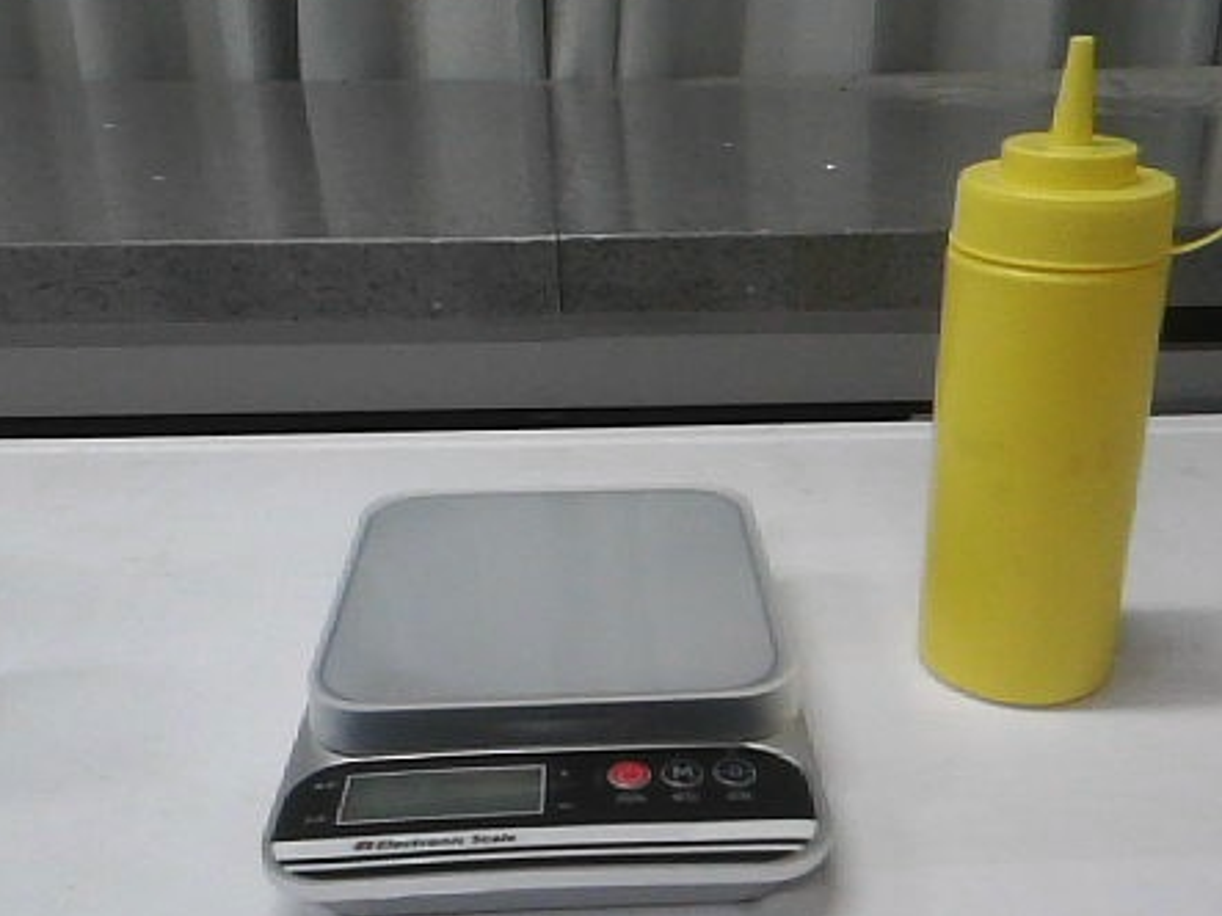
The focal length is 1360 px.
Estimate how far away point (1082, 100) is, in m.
0.388
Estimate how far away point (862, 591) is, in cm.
50.2
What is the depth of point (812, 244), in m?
0.628
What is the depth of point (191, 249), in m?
0.627
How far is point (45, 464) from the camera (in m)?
0.628
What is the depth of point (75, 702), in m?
0.442
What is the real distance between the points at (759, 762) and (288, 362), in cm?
38.7
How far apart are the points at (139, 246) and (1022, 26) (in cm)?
88.8
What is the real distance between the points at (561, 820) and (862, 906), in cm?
8.0
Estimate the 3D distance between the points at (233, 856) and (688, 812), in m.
0.126
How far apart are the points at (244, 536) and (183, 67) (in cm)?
88.7
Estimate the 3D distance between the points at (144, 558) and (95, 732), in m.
0.125
